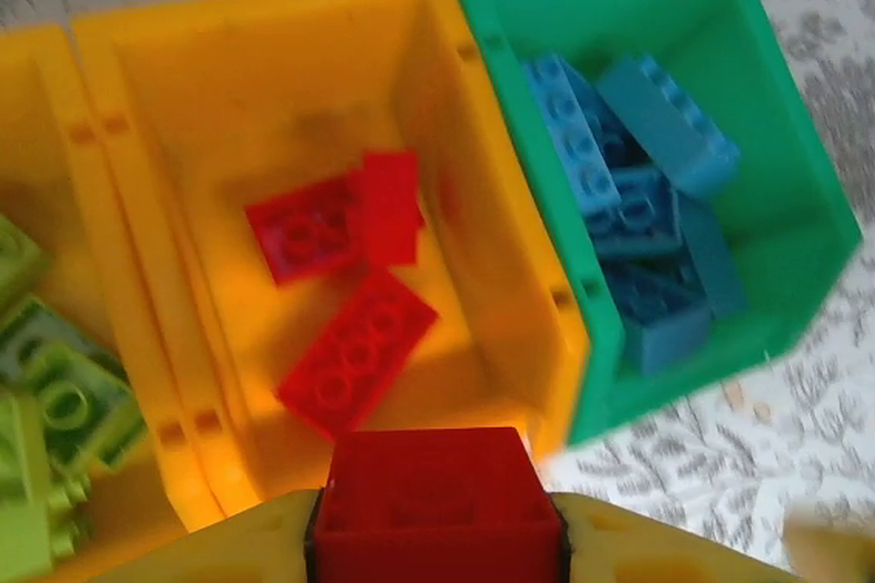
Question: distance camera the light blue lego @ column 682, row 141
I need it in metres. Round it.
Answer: Roughly 0.23 metres.

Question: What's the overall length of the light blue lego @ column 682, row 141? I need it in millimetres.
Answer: 68 millimetres, roughly.

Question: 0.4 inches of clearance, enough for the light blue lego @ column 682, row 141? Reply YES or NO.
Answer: NO

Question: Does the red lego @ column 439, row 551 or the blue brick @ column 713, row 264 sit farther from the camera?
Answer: The more distant is the blue brick.

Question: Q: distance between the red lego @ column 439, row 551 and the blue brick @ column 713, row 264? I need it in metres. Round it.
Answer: approx 0.23 metres

